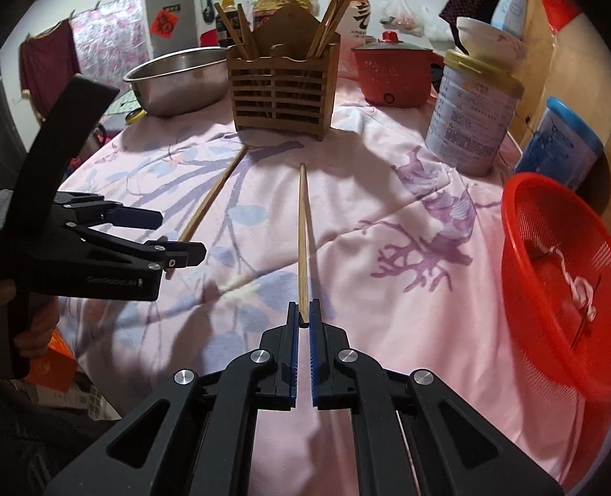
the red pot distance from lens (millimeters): 344
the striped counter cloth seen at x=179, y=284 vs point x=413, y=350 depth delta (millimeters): not in this picture
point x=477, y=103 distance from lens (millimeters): 216
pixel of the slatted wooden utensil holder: x=283, y=101
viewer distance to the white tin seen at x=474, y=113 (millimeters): 229
